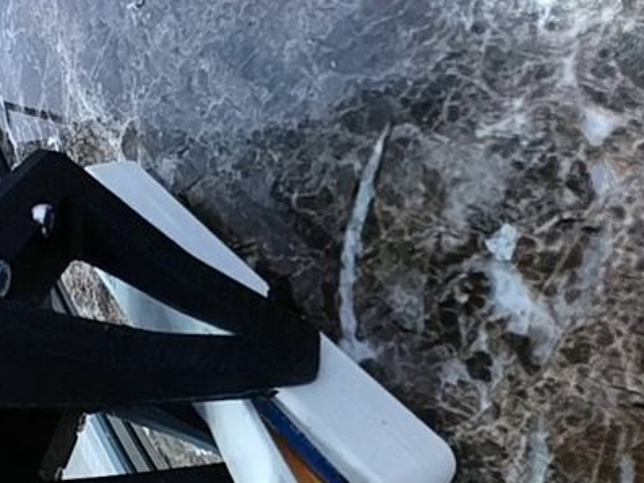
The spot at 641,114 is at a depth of 2.6 inches.
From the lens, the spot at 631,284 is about 2.8 inches away.
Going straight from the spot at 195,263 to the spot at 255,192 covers 1.1 inches.
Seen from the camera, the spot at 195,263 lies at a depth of 4.6 inches.
